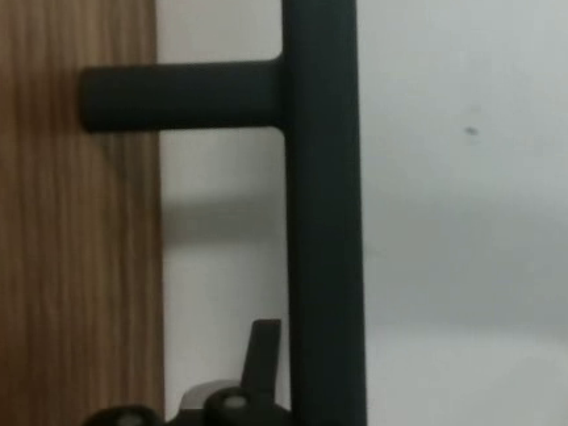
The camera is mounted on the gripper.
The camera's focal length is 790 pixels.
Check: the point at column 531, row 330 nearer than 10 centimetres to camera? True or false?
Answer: false
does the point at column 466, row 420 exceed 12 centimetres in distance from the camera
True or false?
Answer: true
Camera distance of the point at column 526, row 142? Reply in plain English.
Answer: About 21.8 centimetres.
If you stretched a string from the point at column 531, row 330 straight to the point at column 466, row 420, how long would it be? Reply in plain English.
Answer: Looks like 3.1 centimetres.
